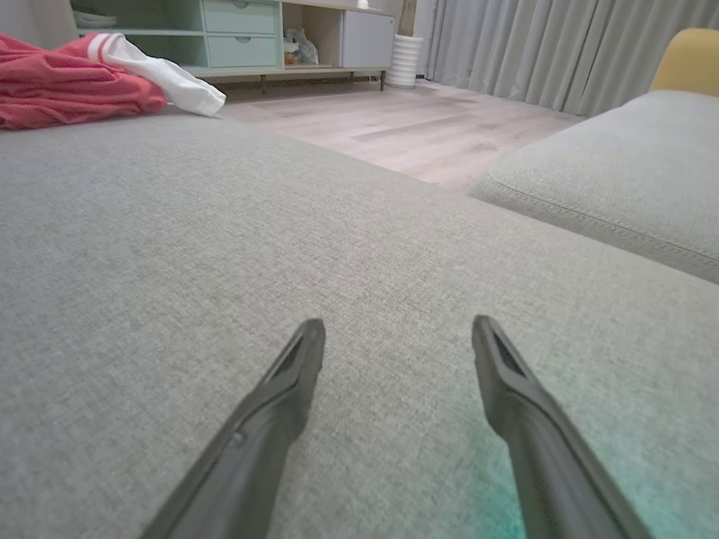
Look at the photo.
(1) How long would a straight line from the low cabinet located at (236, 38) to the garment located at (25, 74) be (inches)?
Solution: Around 77.0 in.
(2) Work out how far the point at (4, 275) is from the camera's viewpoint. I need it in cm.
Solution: It's roughly 14.5 cm from the lens.
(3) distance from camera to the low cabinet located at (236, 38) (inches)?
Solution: Looks like 76.9 in.
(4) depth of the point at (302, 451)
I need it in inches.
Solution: Approximately 3.5 in.
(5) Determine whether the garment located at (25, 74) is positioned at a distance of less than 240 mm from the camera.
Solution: nope
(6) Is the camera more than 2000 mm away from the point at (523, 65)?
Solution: yep
